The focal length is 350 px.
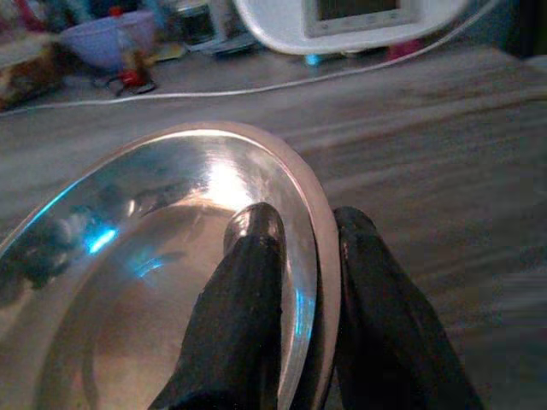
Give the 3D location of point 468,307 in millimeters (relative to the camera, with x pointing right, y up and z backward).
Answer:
(67, -37, -121)

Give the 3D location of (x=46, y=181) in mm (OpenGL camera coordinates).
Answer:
(-168, 14, -253)

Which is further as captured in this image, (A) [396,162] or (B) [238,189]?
(A) [396,162]

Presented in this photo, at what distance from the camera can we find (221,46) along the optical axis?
45.8cm

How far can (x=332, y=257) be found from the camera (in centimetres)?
8.0

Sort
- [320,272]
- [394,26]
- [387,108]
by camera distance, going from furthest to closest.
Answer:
[394,26] → [387,108] → [320,272]

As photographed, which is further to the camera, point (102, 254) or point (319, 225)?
point (102, 254)

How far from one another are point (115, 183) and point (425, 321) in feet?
0.492

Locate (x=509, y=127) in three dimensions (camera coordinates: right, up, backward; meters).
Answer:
(0.137, 0.043, -0.204)

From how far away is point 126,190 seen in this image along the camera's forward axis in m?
0.168

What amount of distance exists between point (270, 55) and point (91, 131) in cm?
21.4

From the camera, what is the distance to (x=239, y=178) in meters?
0.149

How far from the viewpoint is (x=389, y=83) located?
0.946ft

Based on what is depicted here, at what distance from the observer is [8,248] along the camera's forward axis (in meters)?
0.150

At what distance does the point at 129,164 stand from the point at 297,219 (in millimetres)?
100

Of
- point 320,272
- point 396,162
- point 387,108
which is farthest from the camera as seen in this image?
point 387,108

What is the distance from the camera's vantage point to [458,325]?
0.382ft

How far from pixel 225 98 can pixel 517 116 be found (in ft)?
0.757

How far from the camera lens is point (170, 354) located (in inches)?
4.84

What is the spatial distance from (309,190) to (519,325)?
0.083 metres

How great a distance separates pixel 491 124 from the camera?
21.1cm

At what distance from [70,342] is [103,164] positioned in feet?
0.256

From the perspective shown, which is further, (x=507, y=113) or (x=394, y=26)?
(x=394, y=26)
